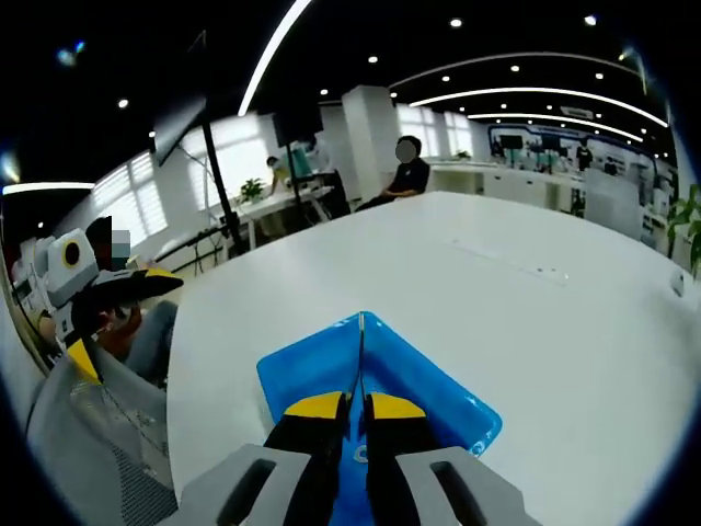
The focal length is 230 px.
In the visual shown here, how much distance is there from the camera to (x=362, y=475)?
128 millimetres

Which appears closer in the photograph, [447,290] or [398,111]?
[447,290]

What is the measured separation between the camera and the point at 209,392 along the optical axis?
0.712ft

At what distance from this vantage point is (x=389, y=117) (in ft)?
10.429

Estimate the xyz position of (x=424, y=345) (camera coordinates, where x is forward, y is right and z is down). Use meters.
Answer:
(0.242, 0.079, 0.072)

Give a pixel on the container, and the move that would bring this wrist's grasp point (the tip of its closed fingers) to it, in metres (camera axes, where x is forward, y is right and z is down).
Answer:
[427,382], offset (0.035, 0.053, 0.017)

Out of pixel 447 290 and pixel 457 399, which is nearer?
pixel 457 399

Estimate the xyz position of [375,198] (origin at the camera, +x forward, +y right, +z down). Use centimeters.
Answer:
(211.7, 20.6, -78.3)

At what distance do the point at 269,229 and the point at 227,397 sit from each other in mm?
2892

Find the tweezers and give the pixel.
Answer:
[360,356]

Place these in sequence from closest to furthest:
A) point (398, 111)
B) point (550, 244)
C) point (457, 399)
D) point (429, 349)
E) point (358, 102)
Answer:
point (457, 399)
point (429, 349)
point (550, 244)
point (358, 102)
point (398, 111)

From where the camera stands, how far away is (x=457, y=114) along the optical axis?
4.569 meters

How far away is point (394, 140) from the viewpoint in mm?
3389

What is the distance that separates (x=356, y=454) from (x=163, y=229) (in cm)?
440.2

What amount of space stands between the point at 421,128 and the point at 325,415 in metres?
5.764

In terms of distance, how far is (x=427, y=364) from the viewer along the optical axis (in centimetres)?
15.9

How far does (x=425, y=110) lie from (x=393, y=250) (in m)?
5.701

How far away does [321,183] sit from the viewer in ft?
7.130

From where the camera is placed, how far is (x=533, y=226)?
0.490 m
